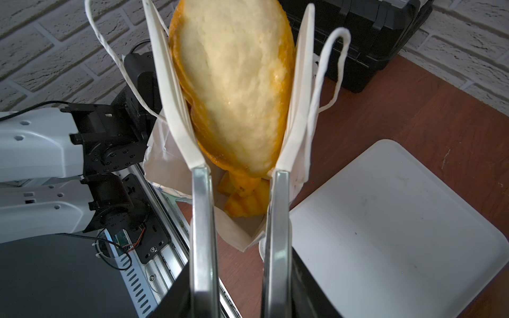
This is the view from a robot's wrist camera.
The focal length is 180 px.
the large flour-dusted loaf target offset from the jaw tips: 0.008m to the left, then 0.093m up, then 0.047m forward
the white tray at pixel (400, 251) lateral side vs the fingertips: right
the white tray distance from lens: 0.335m
